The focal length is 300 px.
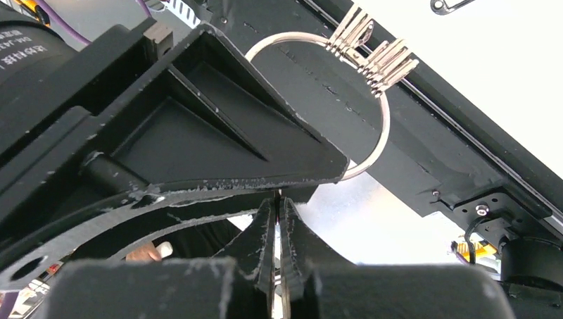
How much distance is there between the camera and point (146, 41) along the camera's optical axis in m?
0.111

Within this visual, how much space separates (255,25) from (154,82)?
296 mm

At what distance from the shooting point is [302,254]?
7.7 centimetres

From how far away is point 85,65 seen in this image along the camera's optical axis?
0.324 ft

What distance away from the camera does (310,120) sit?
0.419m

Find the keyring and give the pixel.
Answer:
(371, 55)

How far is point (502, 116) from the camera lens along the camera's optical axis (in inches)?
11.62

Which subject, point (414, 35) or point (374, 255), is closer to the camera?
point (414, 35)

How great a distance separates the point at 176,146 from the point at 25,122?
1.68 inches

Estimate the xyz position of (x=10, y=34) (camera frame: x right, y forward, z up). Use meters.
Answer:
(-0.096, 0.108, 0.044)

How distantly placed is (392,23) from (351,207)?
11.89 inches

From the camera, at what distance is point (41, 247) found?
0.077m

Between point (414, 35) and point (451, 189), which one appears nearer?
point (414, 35)

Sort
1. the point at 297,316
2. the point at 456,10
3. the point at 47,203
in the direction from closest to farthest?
the point at 297,316 < the point at 47,203 < the point at 456,10

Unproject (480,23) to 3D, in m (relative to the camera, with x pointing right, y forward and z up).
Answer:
(0.168, 0.256, 0.114)

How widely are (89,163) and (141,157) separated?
1.7 cm

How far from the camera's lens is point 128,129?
0.101 metres

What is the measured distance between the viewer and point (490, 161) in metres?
0.336
